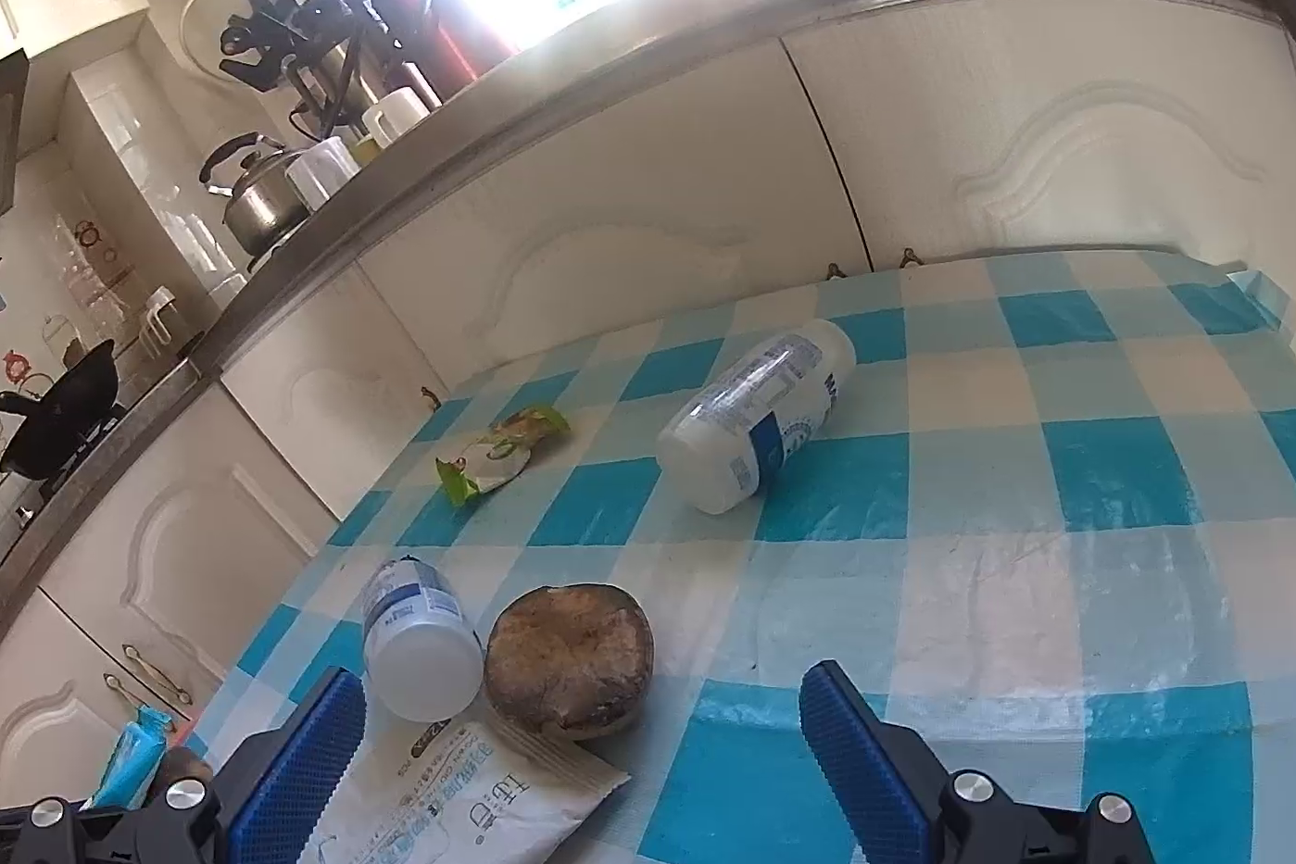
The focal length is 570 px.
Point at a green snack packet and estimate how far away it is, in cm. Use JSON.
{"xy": [493, 459], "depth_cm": 31.8}
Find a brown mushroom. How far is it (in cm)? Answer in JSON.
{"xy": [571, 656], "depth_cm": 16.6}
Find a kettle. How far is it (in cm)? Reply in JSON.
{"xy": [267, 208], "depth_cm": 72.8}
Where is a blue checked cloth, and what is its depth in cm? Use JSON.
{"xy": [1049, 522], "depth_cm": 13.6}
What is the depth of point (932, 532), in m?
0.16
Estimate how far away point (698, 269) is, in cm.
36.4
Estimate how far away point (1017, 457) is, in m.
0.16
